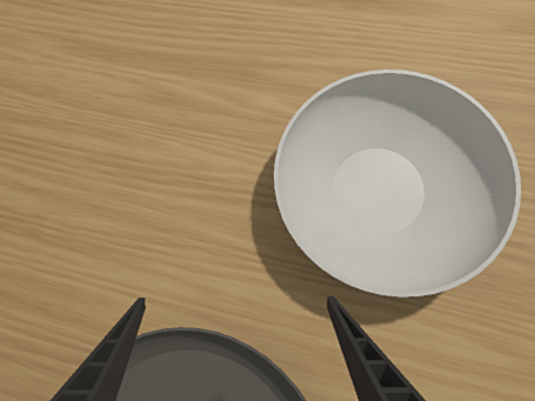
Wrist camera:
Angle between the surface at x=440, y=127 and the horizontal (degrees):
39
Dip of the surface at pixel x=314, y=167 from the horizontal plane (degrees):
29
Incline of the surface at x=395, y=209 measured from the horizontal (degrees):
0
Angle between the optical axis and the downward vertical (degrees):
13
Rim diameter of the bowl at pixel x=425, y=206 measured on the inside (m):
0.148
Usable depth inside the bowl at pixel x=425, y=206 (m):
0.042
